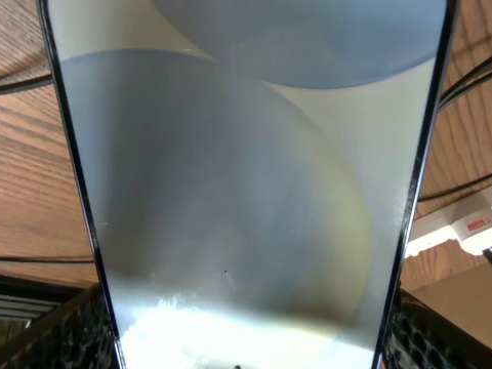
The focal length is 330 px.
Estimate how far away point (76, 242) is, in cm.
29.7
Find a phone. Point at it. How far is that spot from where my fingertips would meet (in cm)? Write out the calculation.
Where the fingertips would meet: pixel (250, 302), depth ≈ 9.5 cm
Phone: pixel (247, 106), depth ≈ 6.5 cm
Forward = object depth - fingertip depth = 6.5 - 9.5 = -3.0 cm
Right of the fingertips ≈ 0.0 cm
Down from the fingertips ≈ -4.9 cm
Distance = √(forward² + right² + down²) = √((-3.0)² + 0.0² + (-4.9)²) = 5.7 cm
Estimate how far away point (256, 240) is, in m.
0.077
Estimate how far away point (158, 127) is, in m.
0.068
